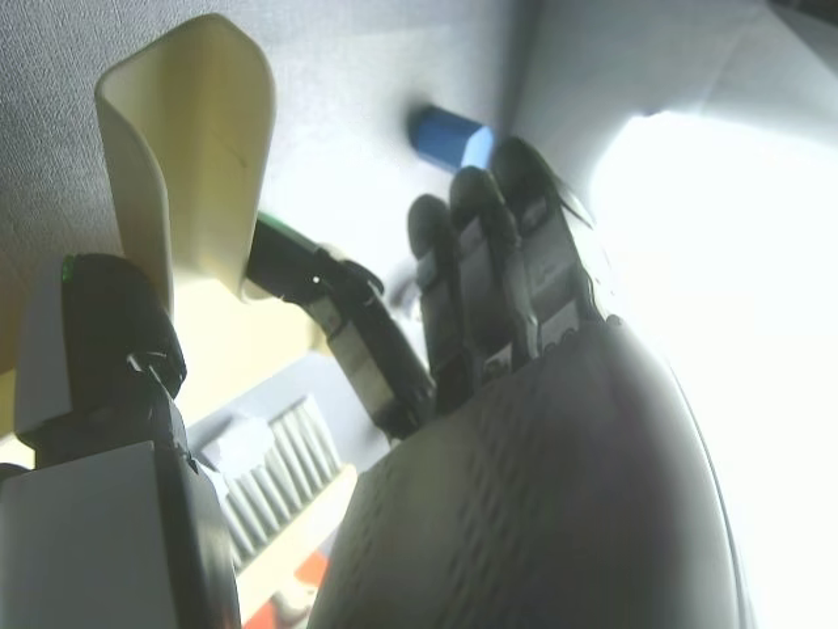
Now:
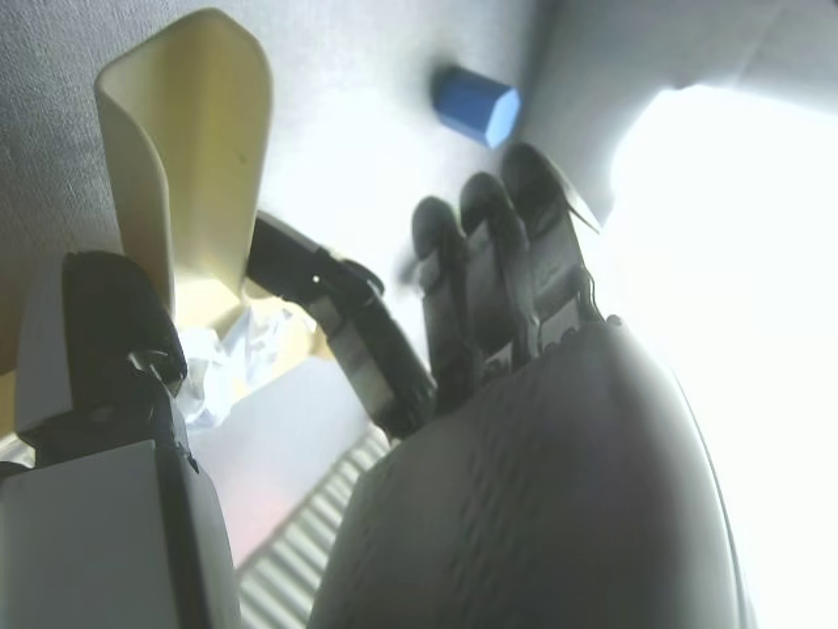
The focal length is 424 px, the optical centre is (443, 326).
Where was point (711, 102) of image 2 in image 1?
[680, 128]
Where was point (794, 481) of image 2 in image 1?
[789, 486]
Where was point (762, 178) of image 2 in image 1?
[733, 198]
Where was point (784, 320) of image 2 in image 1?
[767, 330]
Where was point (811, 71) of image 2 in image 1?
[771, 97]
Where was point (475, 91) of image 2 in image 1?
[450, 130]
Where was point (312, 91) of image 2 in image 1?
[291, 145]
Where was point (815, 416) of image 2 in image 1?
[804, 422]
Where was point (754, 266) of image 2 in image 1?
[733, 280]
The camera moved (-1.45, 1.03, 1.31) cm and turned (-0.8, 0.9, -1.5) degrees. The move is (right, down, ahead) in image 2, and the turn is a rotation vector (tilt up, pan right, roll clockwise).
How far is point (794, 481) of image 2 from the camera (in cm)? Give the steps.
In image 1: (789, 486)
Lens distortion: small
Without the rotation = (789, 486) rotated by (0.8, -0.9, 1.5) degrees = (772, 486)
Disparity in x = 772 - 794 = -22 px
Pixels from centre = 772 - 443 = 329 px
Depth = (focal length × move right - pixels from centre × move ahead) / disparity = (424 × (-1.45) - 329 × 1.31) / (-22) = (-614.8 - 430.99) / (-22) = -1045.79 / (-22) = 47.5 cm
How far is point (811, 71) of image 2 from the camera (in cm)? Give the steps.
In image 1: (771, 97)
Lens distortion: too large to triangulate
Depth by eye ≈ 22.3 cm
